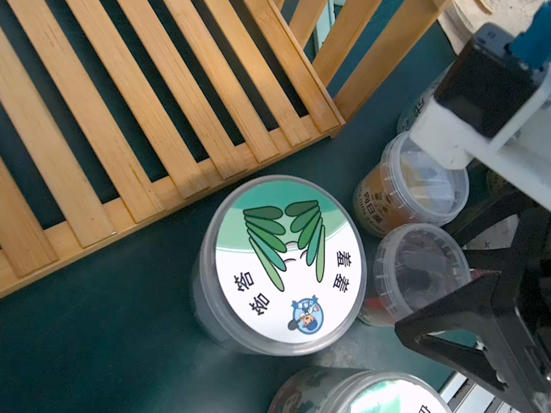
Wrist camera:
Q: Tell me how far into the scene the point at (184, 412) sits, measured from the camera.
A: 19.6 cm.
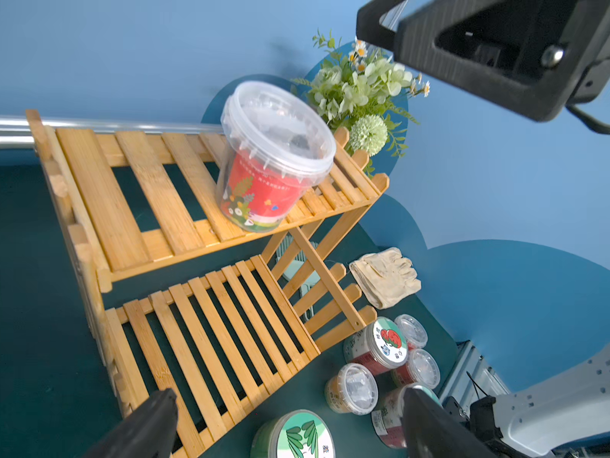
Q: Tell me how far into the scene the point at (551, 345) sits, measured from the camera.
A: 60.0 cm.
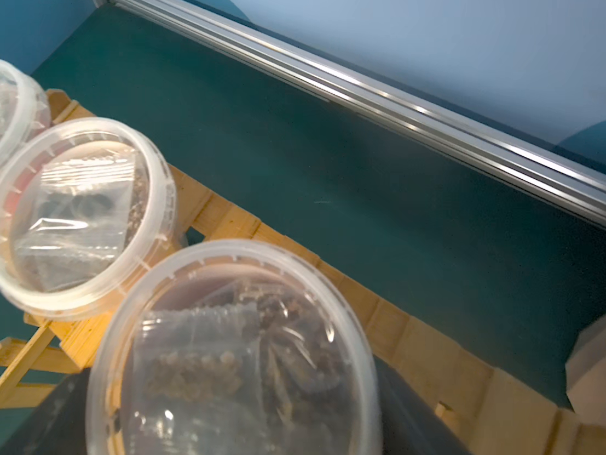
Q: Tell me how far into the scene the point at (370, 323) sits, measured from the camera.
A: 17.4 cm.
